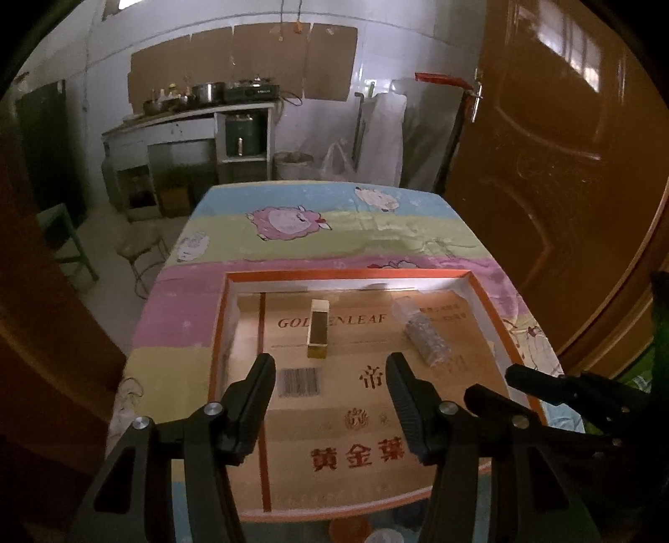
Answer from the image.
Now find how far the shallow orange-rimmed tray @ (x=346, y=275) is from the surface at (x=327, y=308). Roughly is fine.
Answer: Roughly 2 inches
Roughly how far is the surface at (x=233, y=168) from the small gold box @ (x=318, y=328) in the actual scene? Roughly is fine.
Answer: Roughly 63 inches
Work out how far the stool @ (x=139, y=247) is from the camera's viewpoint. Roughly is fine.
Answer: Roughly 36 inches
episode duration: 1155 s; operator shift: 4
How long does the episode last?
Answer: The episode lasts 1155 seconds.
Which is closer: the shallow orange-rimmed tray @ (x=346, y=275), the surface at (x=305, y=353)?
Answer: The surface at (x=305, y=353)
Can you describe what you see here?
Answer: Black gripper jaws reach toward an orange-rimmed tray holding a small gold box and a clear plastic item, on a table with a colourful sheep-patterned cloth, with a kitchen area behind.
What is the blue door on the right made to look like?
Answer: The door is brown, and looks like wood.
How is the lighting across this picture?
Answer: The room is moderately lit, but the left and right edges and the grippers are quite dark.
